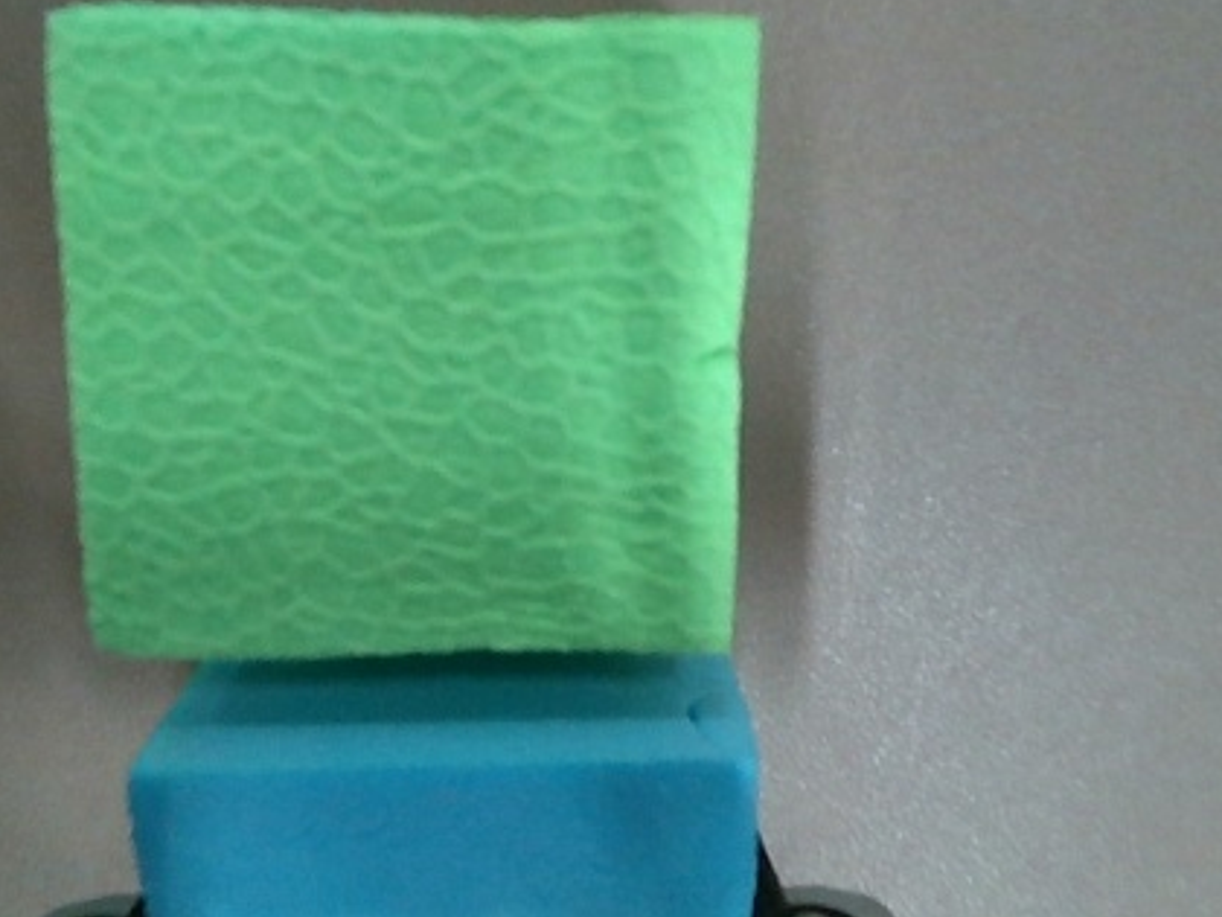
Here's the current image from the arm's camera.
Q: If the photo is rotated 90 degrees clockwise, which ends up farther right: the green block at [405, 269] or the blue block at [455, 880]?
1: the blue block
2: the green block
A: 2
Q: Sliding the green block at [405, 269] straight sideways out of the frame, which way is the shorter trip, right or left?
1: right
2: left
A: 2
